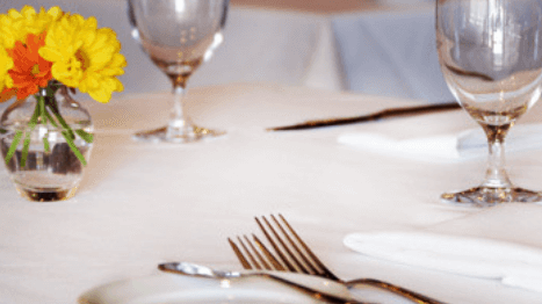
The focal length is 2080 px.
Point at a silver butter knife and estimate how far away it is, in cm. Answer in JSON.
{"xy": [368, 116], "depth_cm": 172.2}
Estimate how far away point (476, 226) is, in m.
1.311
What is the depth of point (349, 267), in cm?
127.0
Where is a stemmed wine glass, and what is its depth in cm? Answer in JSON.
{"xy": [496, 48], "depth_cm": 136.9}
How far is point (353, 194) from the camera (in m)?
1.460
